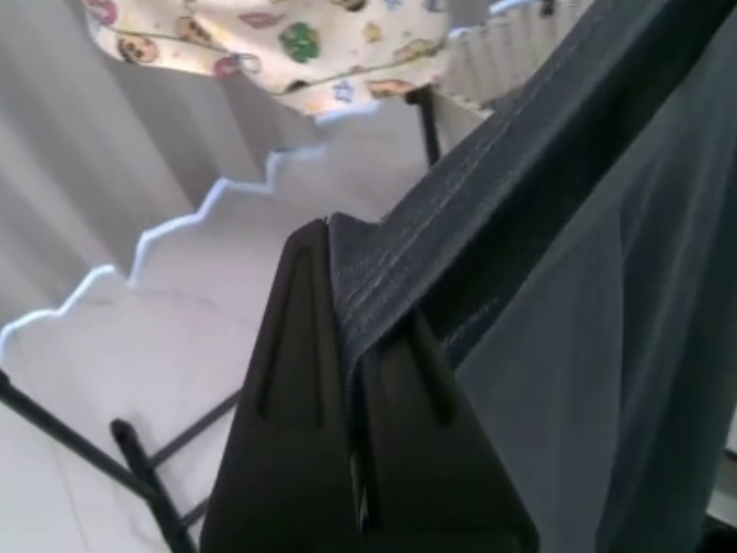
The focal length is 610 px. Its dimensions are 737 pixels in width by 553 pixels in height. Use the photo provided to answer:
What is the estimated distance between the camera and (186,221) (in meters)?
1.49

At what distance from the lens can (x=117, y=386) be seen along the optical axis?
122.5cm

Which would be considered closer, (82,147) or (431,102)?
(431,102)

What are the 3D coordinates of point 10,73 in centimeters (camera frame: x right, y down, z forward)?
(-68.8, -39.3, 106.0)

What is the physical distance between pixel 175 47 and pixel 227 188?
81.6 cm

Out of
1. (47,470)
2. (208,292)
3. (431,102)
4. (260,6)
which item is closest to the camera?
(260,6)

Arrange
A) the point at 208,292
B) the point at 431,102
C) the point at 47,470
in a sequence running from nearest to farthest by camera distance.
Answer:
the point at 431,102 < the point at 47,470 < the point at 208,292

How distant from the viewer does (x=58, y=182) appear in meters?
1.24

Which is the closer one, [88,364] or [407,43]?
[407,43]

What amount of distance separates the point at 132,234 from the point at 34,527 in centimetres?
69.4

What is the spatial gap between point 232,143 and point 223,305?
1.341ft

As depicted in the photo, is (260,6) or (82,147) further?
(82,147)

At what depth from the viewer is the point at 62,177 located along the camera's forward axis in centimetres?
123.7

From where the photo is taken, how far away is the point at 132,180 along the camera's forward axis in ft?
4.48

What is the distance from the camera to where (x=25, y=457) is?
1156 millimetres

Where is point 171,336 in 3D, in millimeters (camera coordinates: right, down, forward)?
(-432, 133, 1282)

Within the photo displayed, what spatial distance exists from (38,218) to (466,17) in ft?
4.11

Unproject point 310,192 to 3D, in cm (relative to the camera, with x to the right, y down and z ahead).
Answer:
(-14.6, -20.8, 148.6)

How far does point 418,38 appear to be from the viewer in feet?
2.22

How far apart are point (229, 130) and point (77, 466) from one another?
814 millimetres

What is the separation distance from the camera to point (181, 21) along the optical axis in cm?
68.8

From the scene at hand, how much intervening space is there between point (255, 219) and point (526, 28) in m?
0.74

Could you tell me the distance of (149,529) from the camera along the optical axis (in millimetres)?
1025
